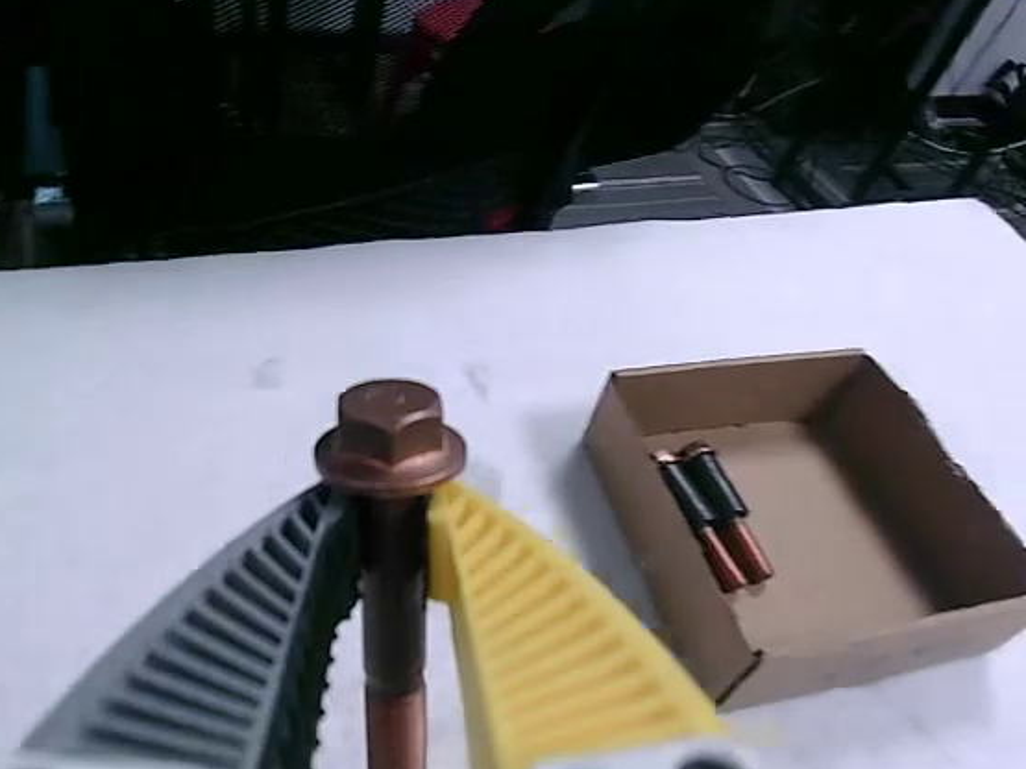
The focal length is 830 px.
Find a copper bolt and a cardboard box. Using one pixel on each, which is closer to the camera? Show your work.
Copper bolt: at (390, 557), depth ≈ 11.5 cm
Cardboard box: at (664, 585), depth ≈ 35.9 cm
Comparison: 11.5 < 35.9
Answer: copper bolt
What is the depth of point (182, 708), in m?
0.081
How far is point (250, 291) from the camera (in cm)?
46.9
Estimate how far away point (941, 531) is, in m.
0.397
